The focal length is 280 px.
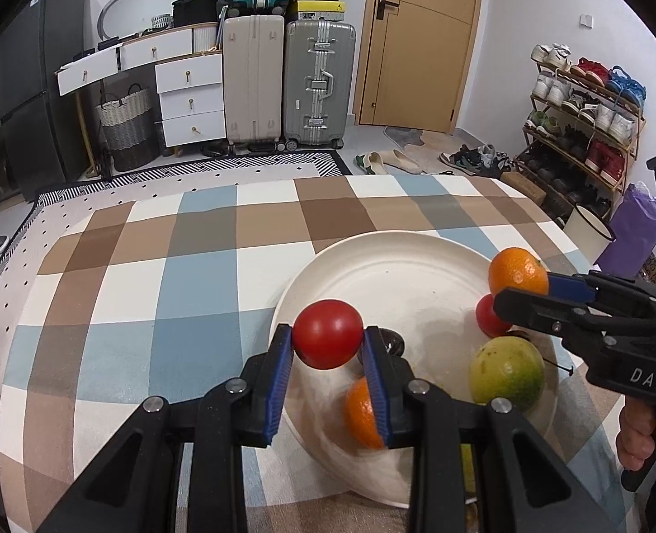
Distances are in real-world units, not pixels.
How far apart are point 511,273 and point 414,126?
294.7 centimetres

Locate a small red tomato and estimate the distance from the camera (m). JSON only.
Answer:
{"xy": [327, 334], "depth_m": 0.105}

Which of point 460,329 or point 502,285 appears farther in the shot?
point 460,329

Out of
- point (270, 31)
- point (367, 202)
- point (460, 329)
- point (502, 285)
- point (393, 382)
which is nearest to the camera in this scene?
point (393, 382)

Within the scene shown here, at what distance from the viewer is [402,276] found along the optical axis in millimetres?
246

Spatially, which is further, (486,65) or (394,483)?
(486,65)

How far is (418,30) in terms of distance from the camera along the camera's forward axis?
173.7 centimetres

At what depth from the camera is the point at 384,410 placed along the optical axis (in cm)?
6.6

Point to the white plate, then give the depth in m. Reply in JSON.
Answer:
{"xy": [394, 267], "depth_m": 0.250}

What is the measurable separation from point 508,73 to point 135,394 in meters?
3.039

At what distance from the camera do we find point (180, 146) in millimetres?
1492

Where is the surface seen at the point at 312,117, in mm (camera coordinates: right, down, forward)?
(-90, -872, 1469)

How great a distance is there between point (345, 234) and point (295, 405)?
18.7cm

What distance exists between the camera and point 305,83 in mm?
1309

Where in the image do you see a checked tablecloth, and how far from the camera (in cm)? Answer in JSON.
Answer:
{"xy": [154, 294], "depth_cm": 21.7}

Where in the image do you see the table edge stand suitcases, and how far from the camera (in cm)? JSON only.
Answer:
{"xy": [290, 82], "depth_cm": 129.1}

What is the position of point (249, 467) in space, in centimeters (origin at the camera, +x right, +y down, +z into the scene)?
(-4.9, 12.6, 13.5)

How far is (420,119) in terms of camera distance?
2485 mm

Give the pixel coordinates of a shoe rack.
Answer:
[584, 127]

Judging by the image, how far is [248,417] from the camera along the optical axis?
0.222ft

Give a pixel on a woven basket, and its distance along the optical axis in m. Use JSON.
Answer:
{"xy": [127, 123], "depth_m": 1.205}

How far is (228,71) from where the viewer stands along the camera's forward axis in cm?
116.0

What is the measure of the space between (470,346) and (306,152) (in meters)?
1.602
